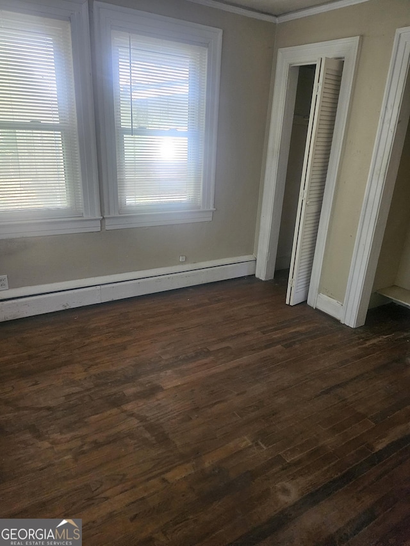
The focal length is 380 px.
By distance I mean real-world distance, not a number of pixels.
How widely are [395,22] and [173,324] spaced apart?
9.24ft

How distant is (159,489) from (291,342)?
1.63 meters

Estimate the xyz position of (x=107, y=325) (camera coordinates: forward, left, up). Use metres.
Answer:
(3.18, 0.82, -0.44)

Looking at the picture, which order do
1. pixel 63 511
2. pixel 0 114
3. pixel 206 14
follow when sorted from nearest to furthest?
pixel 63 511, pixel 0 114, pixel 206 14

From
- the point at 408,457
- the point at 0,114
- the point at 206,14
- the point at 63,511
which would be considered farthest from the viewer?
the point at 206,14

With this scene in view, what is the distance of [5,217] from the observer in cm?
296

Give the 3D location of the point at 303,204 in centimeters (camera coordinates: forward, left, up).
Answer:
(338, -89, 62)

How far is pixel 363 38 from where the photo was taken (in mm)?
2879

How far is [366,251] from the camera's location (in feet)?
10.2

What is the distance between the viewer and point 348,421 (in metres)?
2.24

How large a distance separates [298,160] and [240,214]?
0.99 meters

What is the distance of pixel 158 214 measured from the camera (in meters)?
3.60

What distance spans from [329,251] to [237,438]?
198 cm

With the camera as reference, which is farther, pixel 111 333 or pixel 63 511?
pixel 111 333

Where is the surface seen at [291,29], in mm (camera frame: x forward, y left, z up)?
(3510, -812, 2283)

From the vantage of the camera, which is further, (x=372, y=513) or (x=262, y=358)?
(x=262, y=358)

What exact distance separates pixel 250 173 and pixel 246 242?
0.77m

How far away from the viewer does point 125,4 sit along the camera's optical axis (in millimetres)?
2924

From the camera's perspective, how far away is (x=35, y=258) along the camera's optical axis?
3.16 metres

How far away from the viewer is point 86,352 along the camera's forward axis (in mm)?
2797

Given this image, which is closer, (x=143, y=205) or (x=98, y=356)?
(x=98, y=356)

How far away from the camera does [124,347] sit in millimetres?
2885

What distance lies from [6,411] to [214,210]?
8.52 ft
